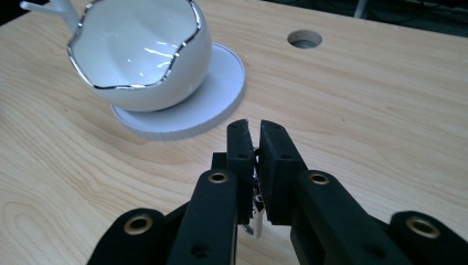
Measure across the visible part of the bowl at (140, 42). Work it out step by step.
True size ≈ 13.1 cm
Opposite edges: (70, 55), (210, 55)
Size in the image = 210 - 70 = 140 px
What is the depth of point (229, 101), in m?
0.268
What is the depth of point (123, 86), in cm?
21.0
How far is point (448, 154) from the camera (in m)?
0.220
